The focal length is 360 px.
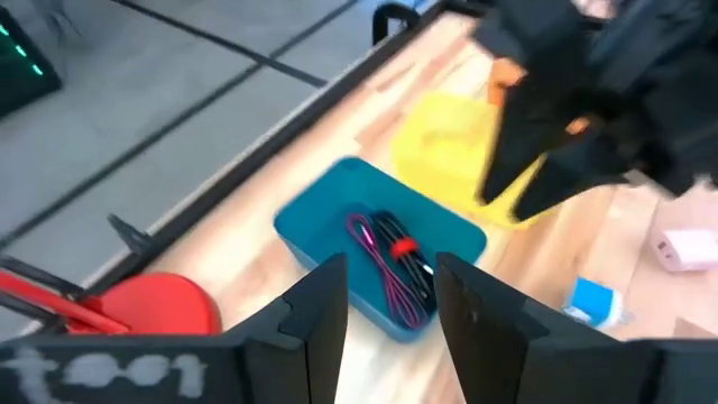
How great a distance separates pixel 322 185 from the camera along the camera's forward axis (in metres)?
0.40

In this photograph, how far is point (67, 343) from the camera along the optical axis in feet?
0.11

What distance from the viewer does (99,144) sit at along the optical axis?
6.063 feet

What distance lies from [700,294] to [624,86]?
12.22 inches

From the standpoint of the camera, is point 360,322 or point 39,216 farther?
point 39,216

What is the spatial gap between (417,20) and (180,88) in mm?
1866

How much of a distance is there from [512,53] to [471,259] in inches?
8.51

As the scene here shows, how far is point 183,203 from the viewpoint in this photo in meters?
0.47

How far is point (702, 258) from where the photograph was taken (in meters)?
0.36

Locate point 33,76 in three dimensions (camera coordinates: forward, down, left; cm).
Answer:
(207.0, -74.0, 188.9)

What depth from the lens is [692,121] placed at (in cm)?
18.8

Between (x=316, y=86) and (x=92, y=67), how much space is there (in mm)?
1498

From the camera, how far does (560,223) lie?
1.392 ft

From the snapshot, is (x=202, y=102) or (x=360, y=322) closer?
(x=360, y=322)

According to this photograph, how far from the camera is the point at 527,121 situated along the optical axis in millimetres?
226

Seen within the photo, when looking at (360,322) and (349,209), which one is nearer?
(360,322)

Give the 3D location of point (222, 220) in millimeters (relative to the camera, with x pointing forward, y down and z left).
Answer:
(452, 19, 173)
